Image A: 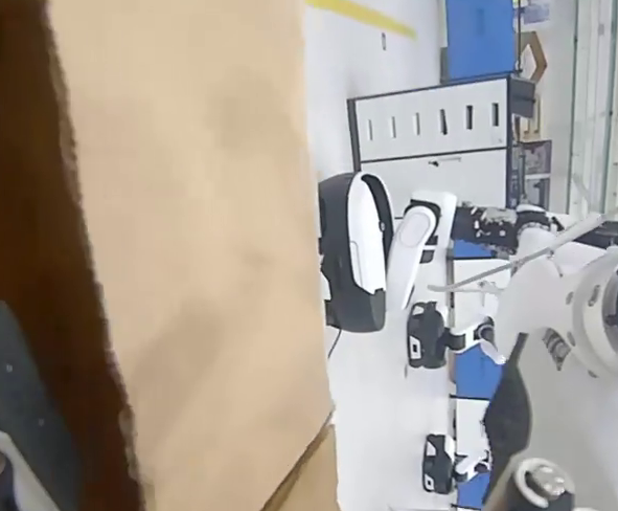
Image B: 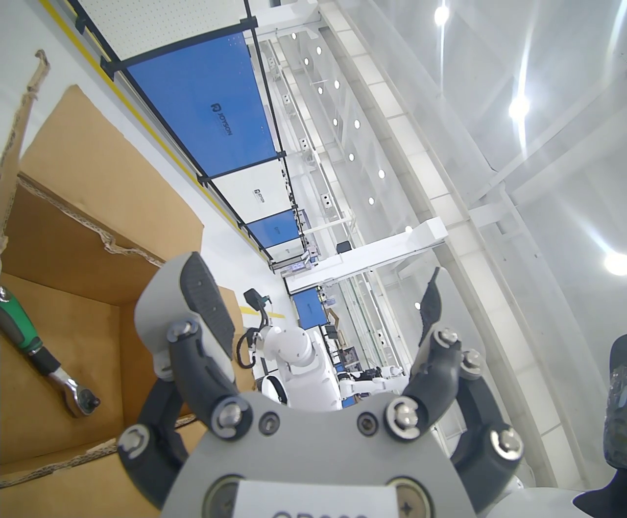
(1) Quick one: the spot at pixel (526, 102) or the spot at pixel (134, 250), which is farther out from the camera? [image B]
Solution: the spot at pixel (526, 102)
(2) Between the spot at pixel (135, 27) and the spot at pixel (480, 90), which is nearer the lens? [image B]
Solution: the spot at pixel (135, 27)
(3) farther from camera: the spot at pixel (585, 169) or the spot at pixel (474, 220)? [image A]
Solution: the spot at pixel (585, 169)
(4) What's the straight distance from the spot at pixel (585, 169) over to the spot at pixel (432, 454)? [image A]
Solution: 12.9 feet
